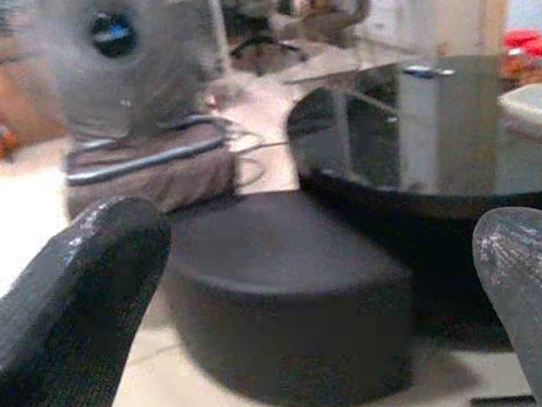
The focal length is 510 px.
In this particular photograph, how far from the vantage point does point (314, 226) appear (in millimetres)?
1009

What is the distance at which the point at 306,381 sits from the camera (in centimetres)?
97.5

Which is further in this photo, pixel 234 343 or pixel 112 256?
pixel 234 343

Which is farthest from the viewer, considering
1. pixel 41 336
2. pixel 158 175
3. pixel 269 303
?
pixel 158 175

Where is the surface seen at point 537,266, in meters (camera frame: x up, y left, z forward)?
(-0.010, -0.042, 0.080)

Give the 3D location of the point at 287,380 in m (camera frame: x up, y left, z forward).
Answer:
(-0.335, -0.031, 0.985)

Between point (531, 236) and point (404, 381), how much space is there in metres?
1.02

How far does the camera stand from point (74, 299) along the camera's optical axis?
6.9cm

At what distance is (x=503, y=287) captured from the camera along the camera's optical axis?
0.09 m

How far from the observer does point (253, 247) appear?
38.74 inches

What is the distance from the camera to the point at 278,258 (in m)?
0.95

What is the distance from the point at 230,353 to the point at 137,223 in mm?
954

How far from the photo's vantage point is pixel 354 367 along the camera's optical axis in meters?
0.95

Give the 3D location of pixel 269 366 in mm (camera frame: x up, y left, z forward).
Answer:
(-306, 2, 974)

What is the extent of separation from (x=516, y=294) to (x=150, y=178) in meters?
1.08

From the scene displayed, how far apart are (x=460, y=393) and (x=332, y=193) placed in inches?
17.99

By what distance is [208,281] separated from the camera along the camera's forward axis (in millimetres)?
934

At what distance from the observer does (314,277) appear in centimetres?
89.5

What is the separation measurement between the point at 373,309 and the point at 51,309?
871 mm

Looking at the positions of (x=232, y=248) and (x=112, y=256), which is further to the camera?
(x=232, y=248)

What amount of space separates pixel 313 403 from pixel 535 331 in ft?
3.26

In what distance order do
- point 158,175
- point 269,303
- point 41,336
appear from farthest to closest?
1. point 158,175
2. point 269,303
3. point 41,336

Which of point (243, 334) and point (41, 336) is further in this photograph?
point (243, 334)
